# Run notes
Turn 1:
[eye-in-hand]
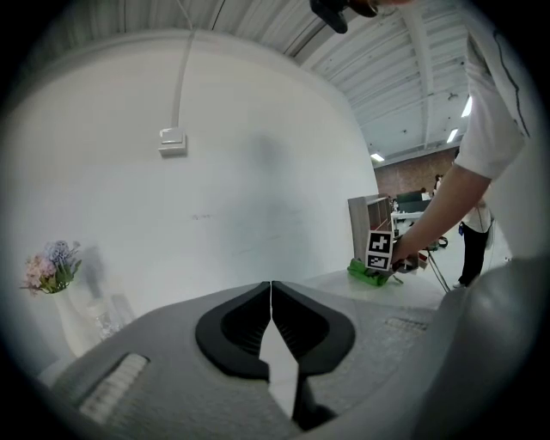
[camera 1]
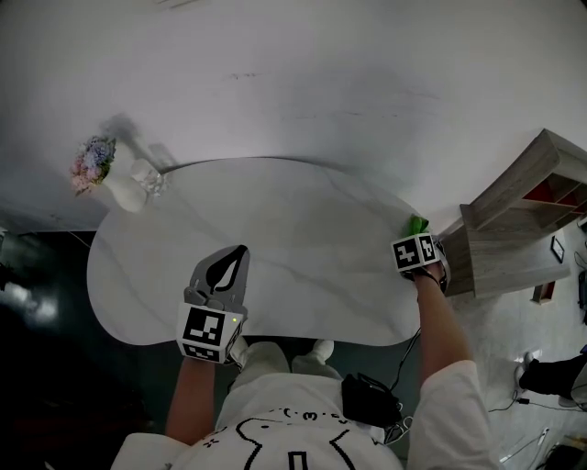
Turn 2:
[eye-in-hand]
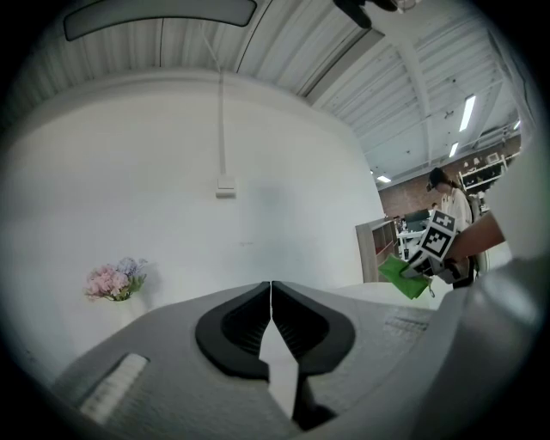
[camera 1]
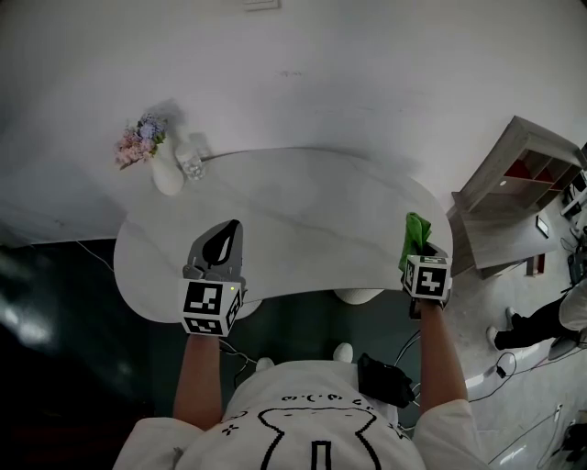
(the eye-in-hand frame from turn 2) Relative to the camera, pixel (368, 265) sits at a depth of 90 cm.
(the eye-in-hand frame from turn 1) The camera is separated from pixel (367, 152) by 134 cm.
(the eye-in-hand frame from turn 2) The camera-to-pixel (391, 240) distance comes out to 113 cm.
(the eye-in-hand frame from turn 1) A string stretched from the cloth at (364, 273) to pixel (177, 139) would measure 78 cm.
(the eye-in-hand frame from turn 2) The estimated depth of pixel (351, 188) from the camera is 112 cm.
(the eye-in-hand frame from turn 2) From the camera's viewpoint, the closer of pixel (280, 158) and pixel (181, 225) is pixel (181, 225).
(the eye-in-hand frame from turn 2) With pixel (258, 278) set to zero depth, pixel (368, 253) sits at 35 cm.
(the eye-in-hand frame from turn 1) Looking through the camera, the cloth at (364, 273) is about 38 cm away.
